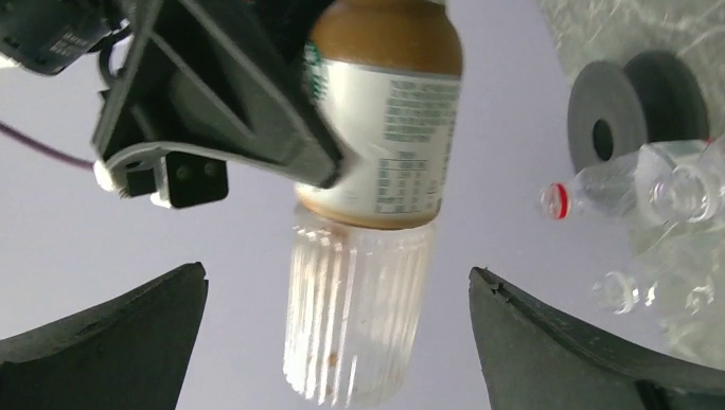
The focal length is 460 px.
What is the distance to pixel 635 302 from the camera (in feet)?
1.09

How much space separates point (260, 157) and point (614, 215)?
33.7 cm

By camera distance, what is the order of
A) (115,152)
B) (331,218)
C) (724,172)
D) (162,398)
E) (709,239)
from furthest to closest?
(709,239)
(724,172)
(115,152)
(331,218)
(162,398)

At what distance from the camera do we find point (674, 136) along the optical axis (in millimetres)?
505

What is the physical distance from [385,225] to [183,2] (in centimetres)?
9.7

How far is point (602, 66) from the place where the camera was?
0.56 m

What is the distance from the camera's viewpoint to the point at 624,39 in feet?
2.04

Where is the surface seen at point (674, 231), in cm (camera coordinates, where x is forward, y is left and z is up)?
(57.8, -39.4, -3.4)

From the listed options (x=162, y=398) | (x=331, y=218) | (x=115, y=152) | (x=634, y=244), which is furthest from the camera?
(x=634, y=244)

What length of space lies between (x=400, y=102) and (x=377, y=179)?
2.5cm

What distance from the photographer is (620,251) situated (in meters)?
0.70

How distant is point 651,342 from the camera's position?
2.104 feet

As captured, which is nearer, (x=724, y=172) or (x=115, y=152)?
(x=115, y=152)

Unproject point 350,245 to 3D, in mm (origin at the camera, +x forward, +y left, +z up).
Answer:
(156, 4, -14)

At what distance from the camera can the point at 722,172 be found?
239mm

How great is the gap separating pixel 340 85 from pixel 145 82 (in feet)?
0.26

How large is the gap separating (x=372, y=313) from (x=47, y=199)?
868mm

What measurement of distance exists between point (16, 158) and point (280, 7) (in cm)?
92.9

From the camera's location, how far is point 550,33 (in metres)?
0.85

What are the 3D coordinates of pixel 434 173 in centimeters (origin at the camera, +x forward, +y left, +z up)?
(15.5, -2.4, 1.1)

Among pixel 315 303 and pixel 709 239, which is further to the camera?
pixel 709 239

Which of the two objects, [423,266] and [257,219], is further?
[257,219]

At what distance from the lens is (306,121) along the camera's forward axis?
0.14 meters
